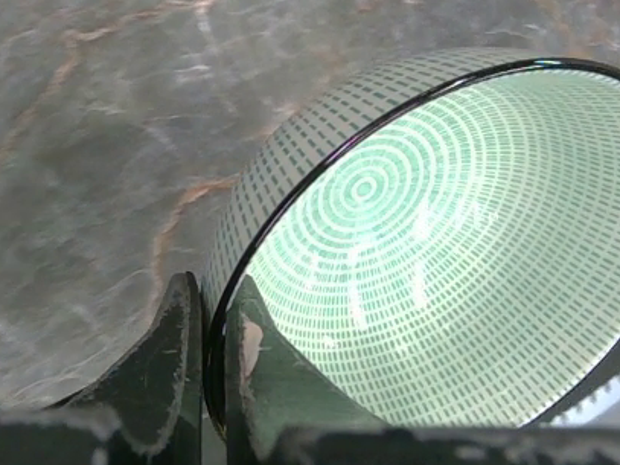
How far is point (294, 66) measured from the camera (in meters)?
0.248

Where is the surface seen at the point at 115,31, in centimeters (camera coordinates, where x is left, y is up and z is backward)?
(6.5, 6.7, -21.1)

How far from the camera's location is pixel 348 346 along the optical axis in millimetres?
177

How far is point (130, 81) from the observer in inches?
8.49

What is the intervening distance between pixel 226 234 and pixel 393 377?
80 mm

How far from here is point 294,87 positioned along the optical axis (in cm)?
24.8

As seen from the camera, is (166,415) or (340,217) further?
(340,217)

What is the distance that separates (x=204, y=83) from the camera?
0.230 meters

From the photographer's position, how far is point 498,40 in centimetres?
29.9

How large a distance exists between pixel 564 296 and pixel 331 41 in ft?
0.433

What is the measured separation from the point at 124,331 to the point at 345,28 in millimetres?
142

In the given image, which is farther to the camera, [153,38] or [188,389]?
[153,38]

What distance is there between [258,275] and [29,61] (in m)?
0.110

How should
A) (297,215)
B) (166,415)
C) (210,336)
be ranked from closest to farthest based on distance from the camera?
(166,415) < (210,336) < (297,215)

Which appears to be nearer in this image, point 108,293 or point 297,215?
point 297,215

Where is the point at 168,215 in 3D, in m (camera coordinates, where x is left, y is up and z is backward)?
(0.050, 0.006, -0.227)

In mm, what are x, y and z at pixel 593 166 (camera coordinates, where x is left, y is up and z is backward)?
(-63, 15, -157)

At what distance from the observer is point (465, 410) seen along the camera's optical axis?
0.179 metres

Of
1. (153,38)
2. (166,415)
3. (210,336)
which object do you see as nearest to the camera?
(166,415)

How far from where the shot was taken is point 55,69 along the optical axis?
0.202m

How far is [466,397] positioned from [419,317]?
0.023 metres

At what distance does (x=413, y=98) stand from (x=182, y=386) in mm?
58

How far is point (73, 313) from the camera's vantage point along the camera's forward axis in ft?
0.699
